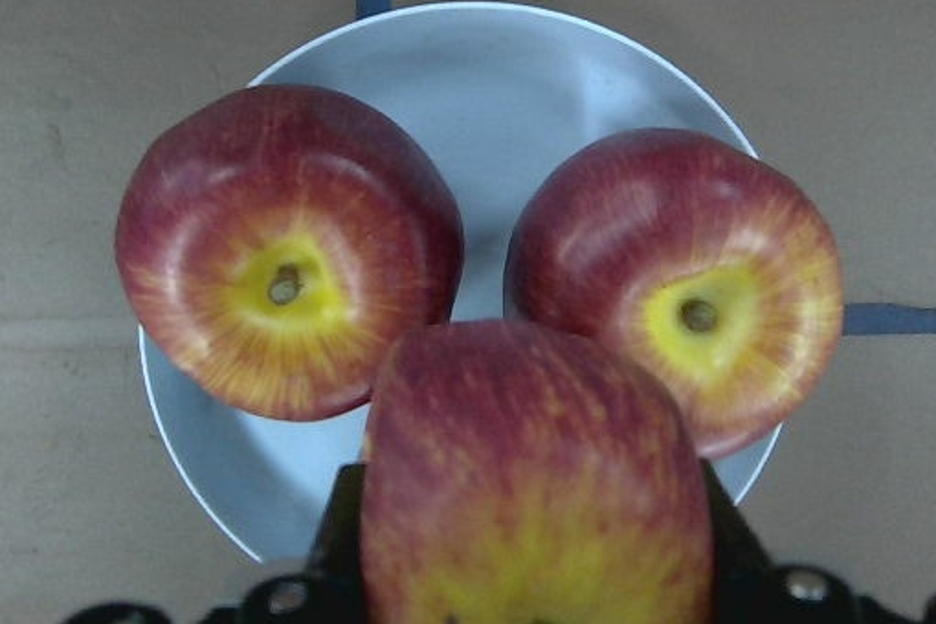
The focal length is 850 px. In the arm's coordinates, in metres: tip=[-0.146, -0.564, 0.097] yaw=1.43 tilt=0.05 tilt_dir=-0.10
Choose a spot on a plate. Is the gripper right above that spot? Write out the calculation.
Plate: at (501, 89)
Where the gripper would land: (500, 350)
Gap right in the picture ≈ 0.001 m
Gap up in the picture ≈ 0.078 m
Picture right, in the arm's axes = (cos(yaw), sin(yaw)) = (cos(1.43), sin(1.43)) = (0.140, 0.990)
Picture up, in the arm's axes = (-sin(yaw), cos(yaw)) = (-0.990, 0.140)
Move = gap right × picture right + gap up × picture up = 0.001 × (0.140, 0.990) + 0.078 × (-0.990, 0.140) = (-0.077, 0.012) m
Target = tip + move = (-0.146, -0.564) + (-0.077, 0.012) = (-0.223, -0.552) m
Length of the move = √((-0.077)² + 0.012²) = 0.078 m
Lined up (within 0.02 m)? 0.078 ≥ 0.02, so no
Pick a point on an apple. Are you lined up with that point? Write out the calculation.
Apple: at (290, 228)
Where the gripper would land: (500, 350)
Gap right in the picture ≈ -0.046 m
Gap up in the picture ≈ 0.051 m
Picture right, in the arm's axes = (cos(yaw), sin(yaw)) = (cos(1.43), sin(1.43)) = (0.140, 0.990)
Picture up, in the arm's axes = (-sin(yaw), cos(yaw)) = (-0.990, 0.140)
Move = gap right × picture right + gap up × picture up = -0.046 × (0.140, 0.990) + 0.051 × (-0.990, 0.140) = (-0.057, -0.038) m
Target = tip + move = (-0.146, -0.564) + (-0.057, -0.038) = (-0.203, -0.602) m
Length of the move = √((-0.057)² + (-0.038)²) = 0.069 m
Lined up (within 0.02 m)? 0.069 ≥ 0.02, so no
